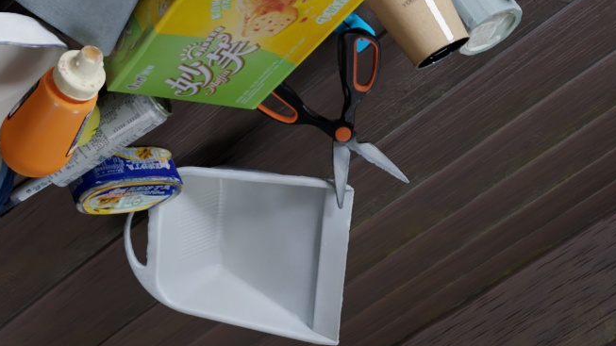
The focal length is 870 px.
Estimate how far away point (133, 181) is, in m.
1.008
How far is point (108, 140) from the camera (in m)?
0.881
